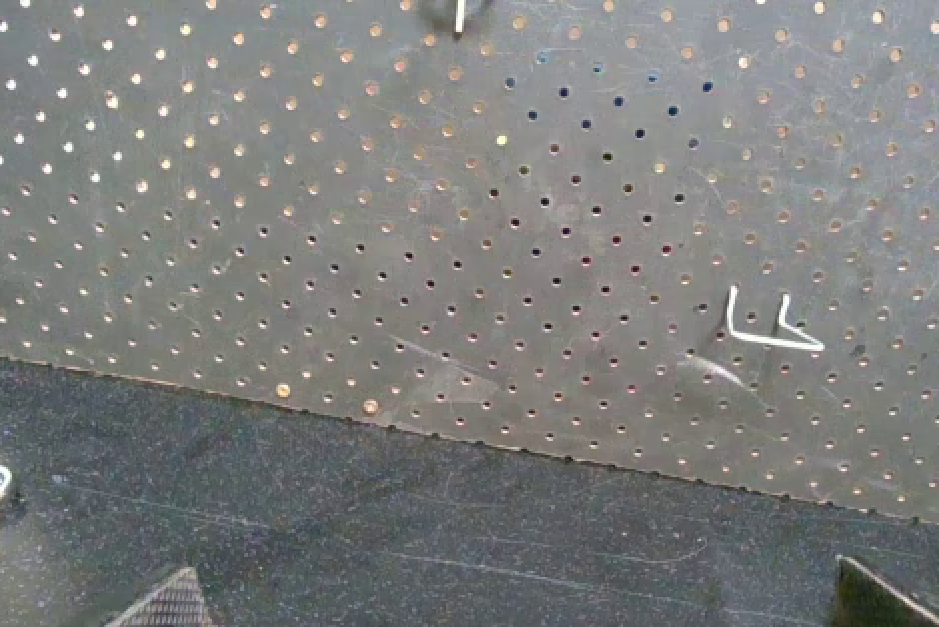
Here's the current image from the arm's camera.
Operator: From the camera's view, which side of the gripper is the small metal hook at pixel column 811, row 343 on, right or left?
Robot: Right.
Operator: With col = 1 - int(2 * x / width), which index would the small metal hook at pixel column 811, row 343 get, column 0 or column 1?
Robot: Column 0.
